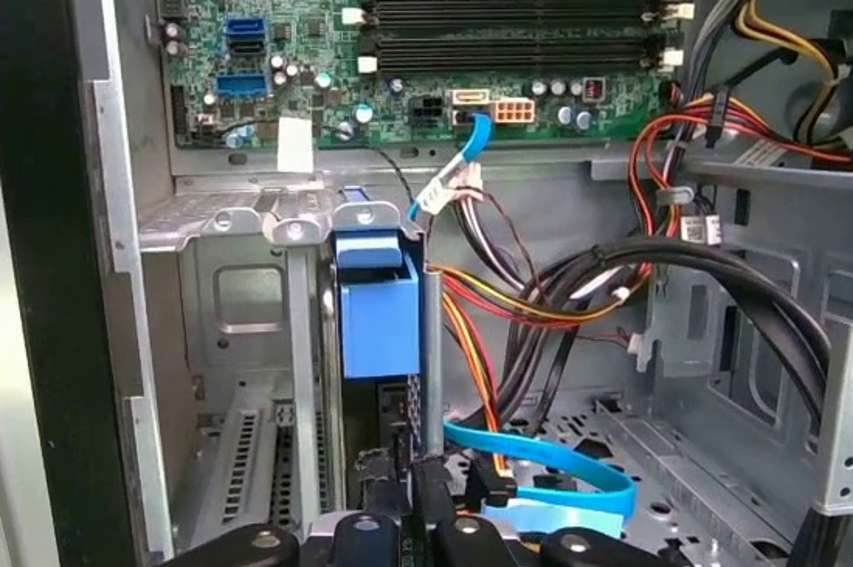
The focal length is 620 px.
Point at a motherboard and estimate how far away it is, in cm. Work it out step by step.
Location: (379, 10)
Endpoints: (160, 13), (689, 13)
Span in the image = 689 - 160 = 529 px
Real span ≈ 24.0 cm
Distance from the camera = focal length * real span / span in the image = 620 * 24.0 / 529 = 28.1 cm
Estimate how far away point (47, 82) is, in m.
0.131
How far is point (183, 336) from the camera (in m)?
0.312
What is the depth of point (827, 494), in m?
0.183
